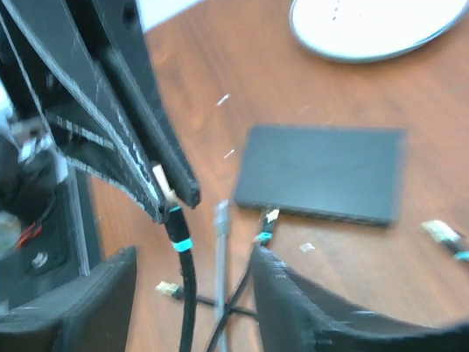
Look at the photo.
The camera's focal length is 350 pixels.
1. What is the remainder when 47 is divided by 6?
The remainder is 5.
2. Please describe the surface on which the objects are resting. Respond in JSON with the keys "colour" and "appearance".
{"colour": "brown", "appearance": "wood-like"}
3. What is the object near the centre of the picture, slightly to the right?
It is a flat, dark, rectangular object resembling a plate or box.
4. how long is the thing, the object @ 320,175
162 mm
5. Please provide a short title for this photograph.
Robotic Gripper Holding a Banded Cable
